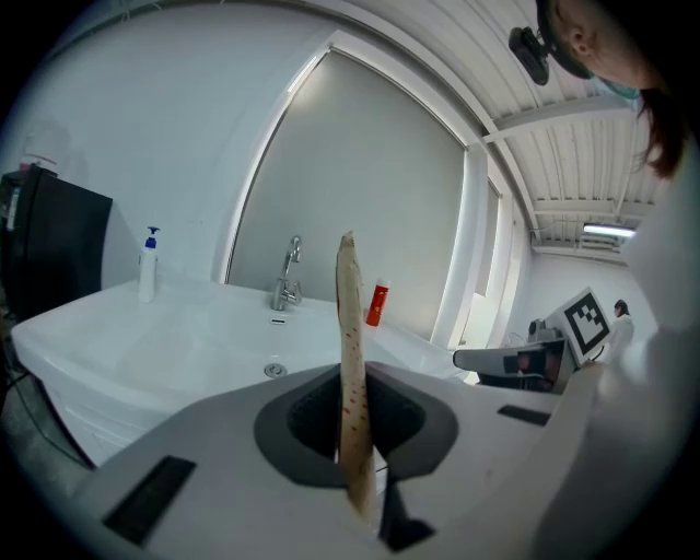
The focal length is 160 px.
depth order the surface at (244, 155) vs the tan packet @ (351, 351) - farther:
The surface at (244, 155)
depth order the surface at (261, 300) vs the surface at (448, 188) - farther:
The surface at (448, 188)
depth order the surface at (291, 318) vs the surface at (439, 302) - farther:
The surface at (439, 302)
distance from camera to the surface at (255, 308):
49 cm
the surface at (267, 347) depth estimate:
48 cm
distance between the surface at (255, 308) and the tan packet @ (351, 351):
51 cm
